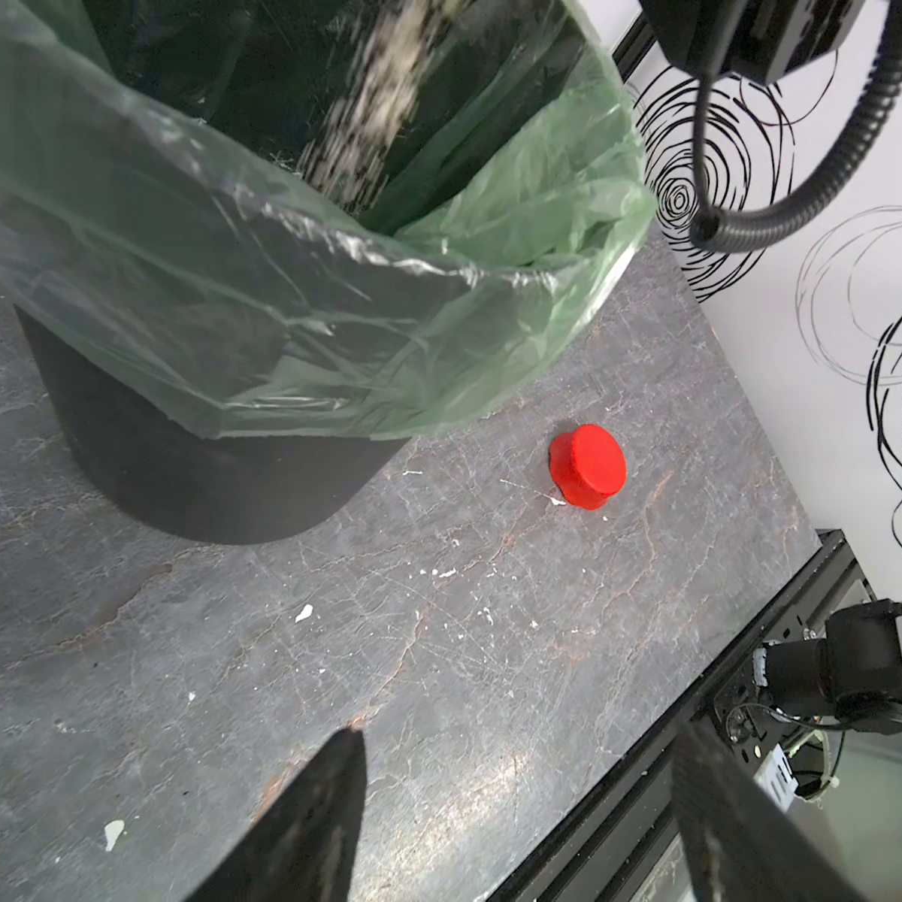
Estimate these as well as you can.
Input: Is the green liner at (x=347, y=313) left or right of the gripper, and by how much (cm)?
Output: 3.7 cm left.
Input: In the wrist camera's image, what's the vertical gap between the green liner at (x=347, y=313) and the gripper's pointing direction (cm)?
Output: 6.4 cm up.
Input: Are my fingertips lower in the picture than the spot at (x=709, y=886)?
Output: No.
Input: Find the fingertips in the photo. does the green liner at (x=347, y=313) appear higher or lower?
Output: Higher.
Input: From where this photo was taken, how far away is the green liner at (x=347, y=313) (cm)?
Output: 11.0 cm.
